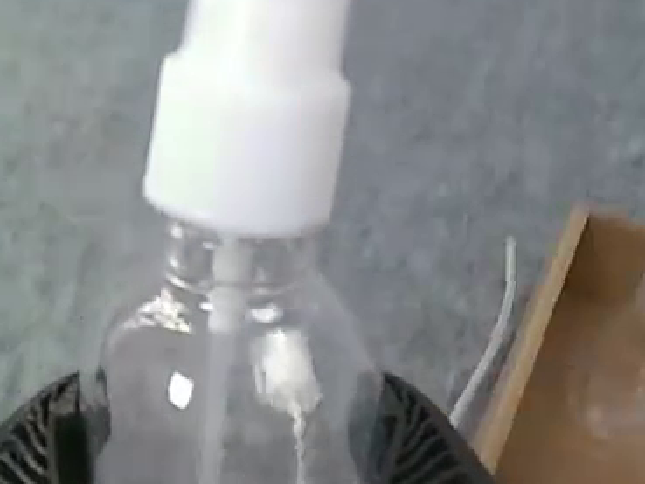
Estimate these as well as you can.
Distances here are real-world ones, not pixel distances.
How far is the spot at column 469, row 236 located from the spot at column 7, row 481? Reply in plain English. The straight-line distance between the spot at column 469, row 236 and the spot at column 7, row 481 is 27.6 cm.
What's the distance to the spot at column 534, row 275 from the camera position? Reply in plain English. The distance between the camera and the spot at column 534, row 275 comes out to 34.0 cm.
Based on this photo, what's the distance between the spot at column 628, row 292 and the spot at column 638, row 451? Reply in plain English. Taking depth into account, the spot at column 628, row 292 and the spot at column 638, row 451 are 5.9 cm apart.
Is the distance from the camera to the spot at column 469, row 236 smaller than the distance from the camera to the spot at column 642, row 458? No.
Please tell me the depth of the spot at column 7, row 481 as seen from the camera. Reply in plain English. The z-distance from the camera to the spot at column 7, row 481 is 9.4 cm.
